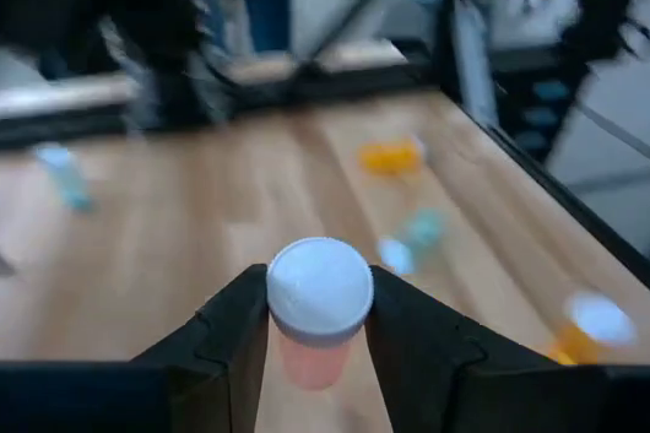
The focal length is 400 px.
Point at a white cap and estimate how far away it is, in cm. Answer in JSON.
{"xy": [320, 279], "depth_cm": 9.6}
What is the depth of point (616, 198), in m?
1.580
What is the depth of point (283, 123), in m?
0.517
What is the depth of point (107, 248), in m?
0.372
